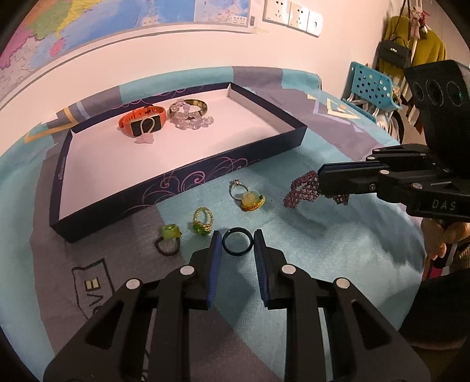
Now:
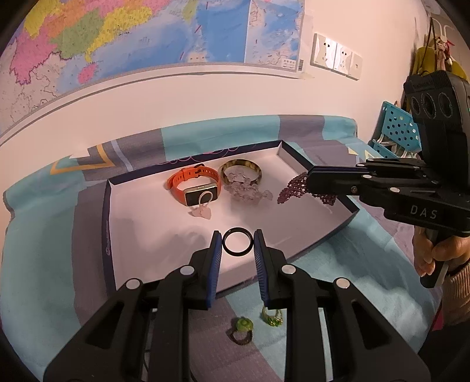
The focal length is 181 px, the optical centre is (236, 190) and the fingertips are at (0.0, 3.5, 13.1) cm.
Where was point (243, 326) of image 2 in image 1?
[167, 230]
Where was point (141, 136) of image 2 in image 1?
[102, 94]
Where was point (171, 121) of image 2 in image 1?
[129, 78]
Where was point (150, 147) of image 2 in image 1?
[109, 102]
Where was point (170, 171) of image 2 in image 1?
[123, 114]
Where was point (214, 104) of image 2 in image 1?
[167, 59]
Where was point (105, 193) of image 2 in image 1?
[66, 137]
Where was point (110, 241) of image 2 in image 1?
[64, 170]
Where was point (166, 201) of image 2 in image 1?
[117, 138]
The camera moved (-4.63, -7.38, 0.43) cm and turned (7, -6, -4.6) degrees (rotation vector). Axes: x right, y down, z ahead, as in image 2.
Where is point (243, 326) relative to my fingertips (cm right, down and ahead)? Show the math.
In image 1: (167, 230)
Lens distortion: too large to triangulate
Depth: about 12.1 cm
Right of the camera: about 0.6 cm
Down from the camera: about 11.6 cm
Offset = (right, down, depth) - fingertips = (0.6, 11.6, 12.1) - (0.0, 3.5, 13.1) = (0.6, 8.1, -1.0) cm
Would the fingertips close on that exact spot? no
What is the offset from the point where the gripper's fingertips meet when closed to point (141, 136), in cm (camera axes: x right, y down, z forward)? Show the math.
In image 1: (102, 94)
Lens distortion: too large to triangulate
Depth: about 27.1 cm
Right of the camera: about -16.4 cm
Down from the camera: about -9.3 cm
Offset = (right, down, depth) - fingertips = (-16.4, -9.3, 27.1) - (0.0, 3.5, 13.1) = (-16.4, -12.8, 14.0) cm
Would the fingertips close on that exact spot? no
